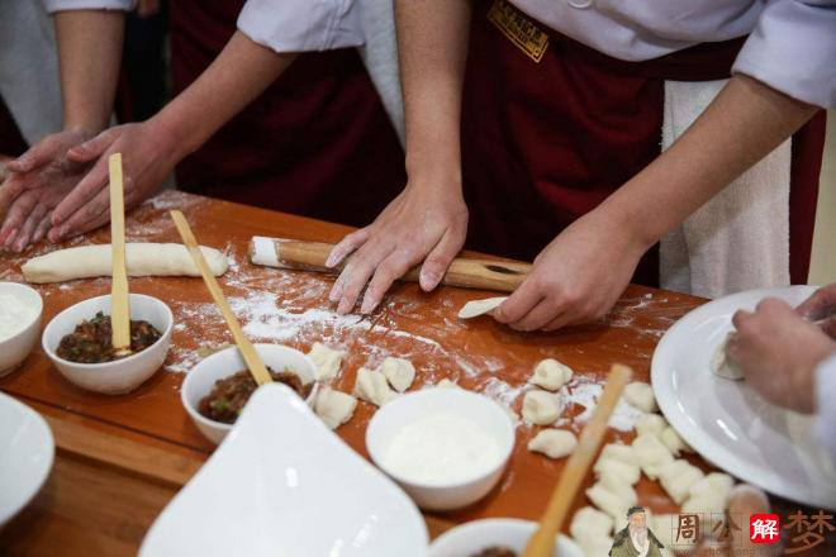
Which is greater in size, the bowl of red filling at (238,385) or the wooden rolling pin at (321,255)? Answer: wooden rolling pin
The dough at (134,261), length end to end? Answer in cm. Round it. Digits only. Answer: 20
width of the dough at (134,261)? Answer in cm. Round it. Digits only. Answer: 3
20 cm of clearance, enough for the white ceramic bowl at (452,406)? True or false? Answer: True.
